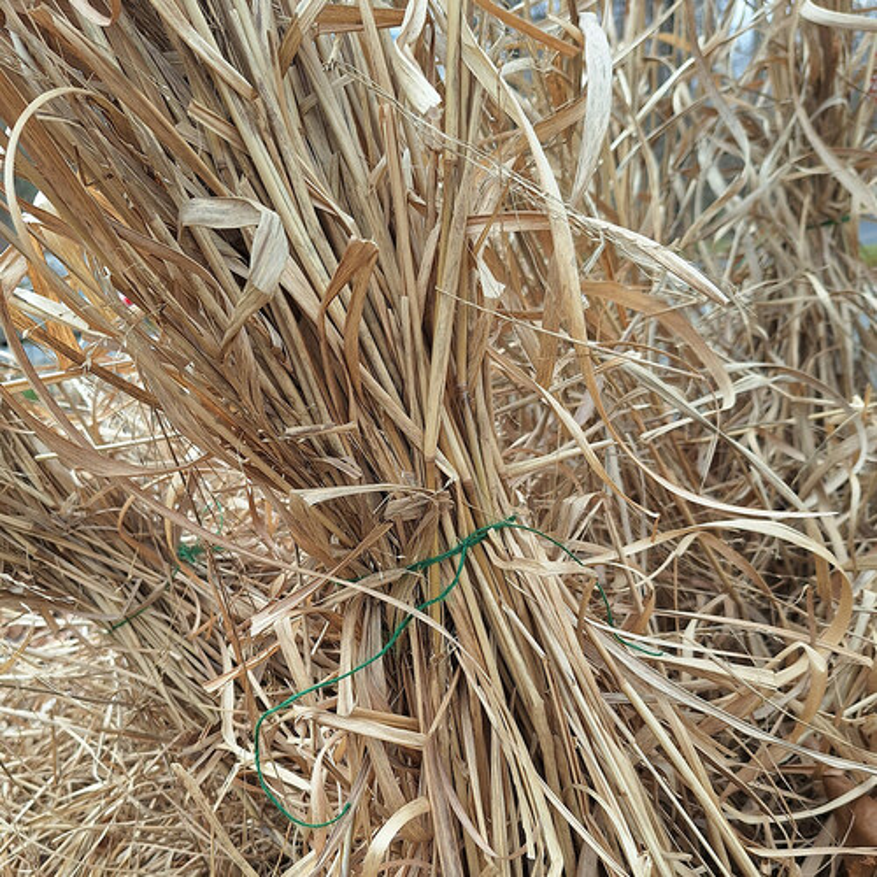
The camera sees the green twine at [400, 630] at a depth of 81.3 centimeters.
